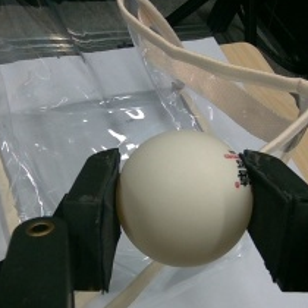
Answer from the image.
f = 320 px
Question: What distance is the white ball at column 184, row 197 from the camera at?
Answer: 8.1 centimeters, roughly.

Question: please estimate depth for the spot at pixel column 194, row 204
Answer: Roughly 8.1 centimeters.

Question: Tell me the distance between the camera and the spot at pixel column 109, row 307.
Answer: It's 13.1 centimeters away.

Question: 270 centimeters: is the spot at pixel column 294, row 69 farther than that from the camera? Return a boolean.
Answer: False

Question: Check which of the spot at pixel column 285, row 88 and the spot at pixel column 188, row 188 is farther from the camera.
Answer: the spot at pixel column 285, row 88

